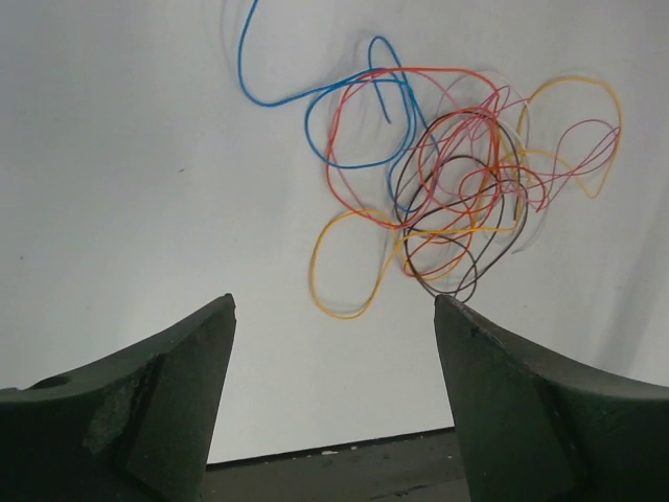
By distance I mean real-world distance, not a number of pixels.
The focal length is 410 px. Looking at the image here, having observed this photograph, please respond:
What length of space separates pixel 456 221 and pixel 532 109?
0.402ft

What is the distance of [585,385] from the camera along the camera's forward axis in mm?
67

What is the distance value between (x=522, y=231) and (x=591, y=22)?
19.5 cm

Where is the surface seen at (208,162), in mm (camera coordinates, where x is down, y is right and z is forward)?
(-56, -80, 251)

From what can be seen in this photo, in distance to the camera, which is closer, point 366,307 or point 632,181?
point 366,307

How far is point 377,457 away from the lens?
38.4 cm

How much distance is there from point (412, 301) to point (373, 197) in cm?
10.3

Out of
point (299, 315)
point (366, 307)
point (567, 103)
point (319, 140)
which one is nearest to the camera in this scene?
point (319, 140)

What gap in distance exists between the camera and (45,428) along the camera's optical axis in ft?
0.173

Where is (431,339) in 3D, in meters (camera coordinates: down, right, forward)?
(0.079, 0.086, 0.378)

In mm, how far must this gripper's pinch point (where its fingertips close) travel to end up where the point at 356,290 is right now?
178

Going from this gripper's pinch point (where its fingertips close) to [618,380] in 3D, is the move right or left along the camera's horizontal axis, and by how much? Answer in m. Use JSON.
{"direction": "right", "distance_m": 0.053}

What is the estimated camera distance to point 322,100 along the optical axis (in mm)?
273

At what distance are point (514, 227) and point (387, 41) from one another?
8.30 inches

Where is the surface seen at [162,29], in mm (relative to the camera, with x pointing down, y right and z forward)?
(-123, -97, 222)

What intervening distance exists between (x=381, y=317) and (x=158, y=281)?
177mm

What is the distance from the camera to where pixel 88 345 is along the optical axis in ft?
0.812

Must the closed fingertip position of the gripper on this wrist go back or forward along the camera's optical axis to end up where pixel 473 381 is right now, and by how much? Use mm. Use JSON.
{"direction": "back", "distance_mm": 43}

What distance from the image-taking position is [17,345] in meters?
0.231

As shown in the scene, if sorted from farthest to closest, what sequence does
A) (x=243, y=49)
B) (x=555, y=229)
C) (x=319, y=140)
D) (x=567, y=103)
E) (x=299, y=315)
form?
(x=555, y=229) > (x=567, y=103) > (x=299, y=315) > (x=319, y=140) > (x=243, y=49)

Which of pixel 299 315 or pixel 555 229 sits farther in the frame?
pixel 555 229

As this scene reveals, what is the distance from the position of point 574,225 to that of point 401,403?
25.9 centimetres

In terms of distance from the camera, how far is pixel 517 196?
378 mm

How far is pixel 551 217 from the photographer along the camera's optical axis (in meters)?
0.408

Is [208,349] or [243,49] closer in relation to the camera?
[208,349]

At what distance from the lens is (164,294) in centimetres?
26.0

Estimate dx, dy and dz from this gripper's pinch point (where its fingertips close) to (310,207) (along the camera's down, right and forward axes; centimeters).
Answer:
(-5.1, -1.7, 14.0)
